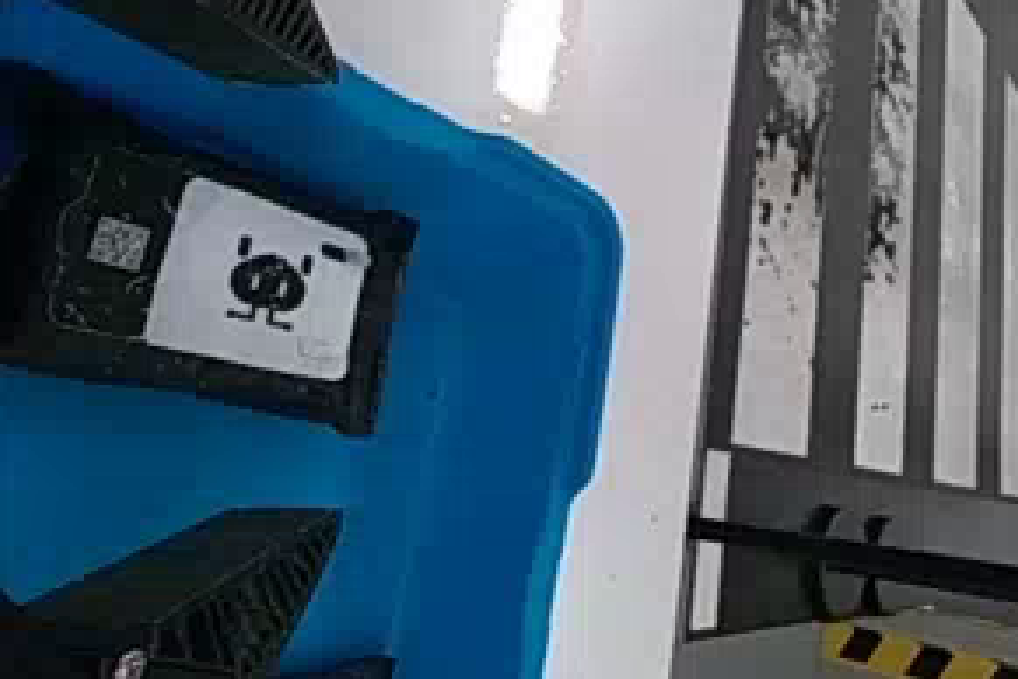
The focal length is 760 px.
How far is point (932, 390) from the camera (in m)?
2.951
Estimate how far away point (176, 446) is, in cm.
25.5
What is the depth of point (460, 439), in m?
0.324
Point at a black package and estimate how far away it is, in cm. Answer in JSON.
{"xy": [183, 278], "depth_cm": 24.0}
